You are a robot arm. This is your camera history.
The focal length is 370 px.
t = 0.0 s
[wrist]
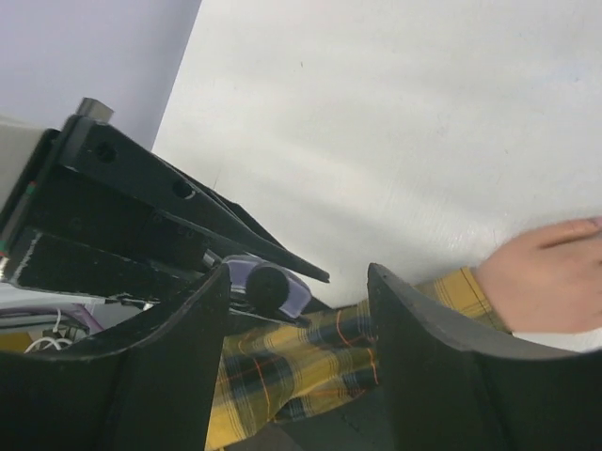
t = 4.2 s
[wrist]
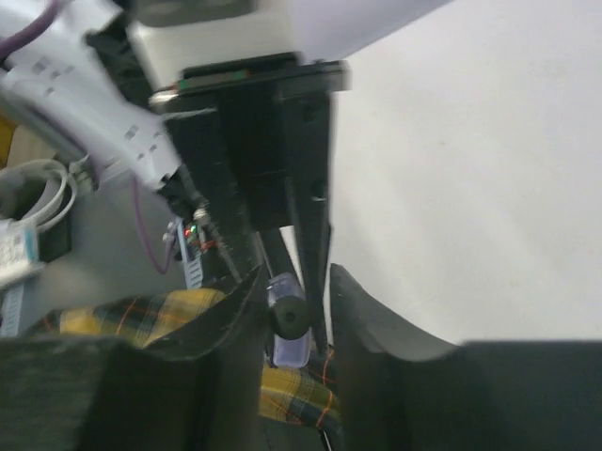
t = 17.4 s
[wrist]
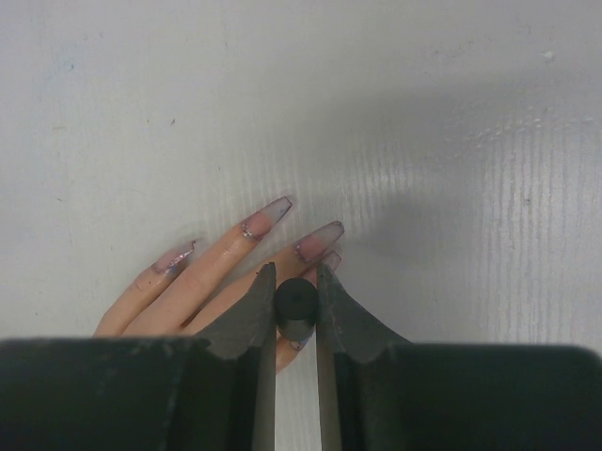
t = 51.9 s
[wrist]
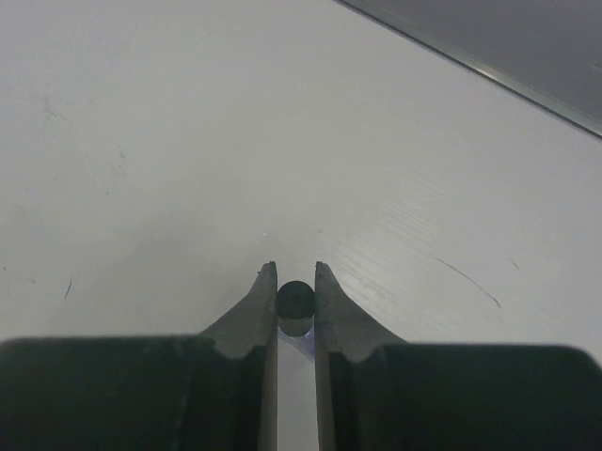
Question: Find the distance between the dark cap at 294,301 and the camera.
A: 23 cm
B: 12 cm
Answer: B

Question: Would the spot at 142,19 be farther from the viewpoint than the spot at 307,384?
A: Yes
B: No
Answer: A

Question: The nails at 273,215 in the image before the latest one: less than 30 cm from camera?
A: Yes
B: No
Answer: A

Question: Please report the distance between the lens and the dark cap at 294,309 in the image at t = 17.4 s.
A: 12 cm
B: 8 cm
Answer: A

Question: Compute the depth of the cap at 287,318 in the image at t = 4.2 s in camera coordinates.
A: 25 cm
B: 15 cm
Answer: B

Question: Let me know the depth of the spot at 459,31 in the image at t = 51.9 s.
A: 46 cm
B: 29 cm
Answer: B

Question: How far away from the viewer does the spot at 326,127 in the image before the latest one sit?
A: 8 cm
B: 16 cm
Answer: B

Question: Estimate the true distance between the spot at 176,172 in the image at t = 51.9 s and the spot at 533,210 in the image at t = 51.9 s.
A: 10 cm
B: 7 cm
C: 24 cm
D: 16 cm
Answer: C

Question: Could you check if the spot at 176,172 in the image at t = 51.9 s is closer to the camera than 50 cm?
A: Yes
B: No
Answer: A

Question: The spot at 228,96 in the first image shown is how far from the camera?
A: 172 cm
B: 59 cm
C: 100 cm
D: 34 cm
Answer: B

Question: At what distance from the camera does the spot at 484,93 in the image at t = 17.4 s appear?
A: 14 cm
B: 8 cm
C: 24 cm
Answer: A

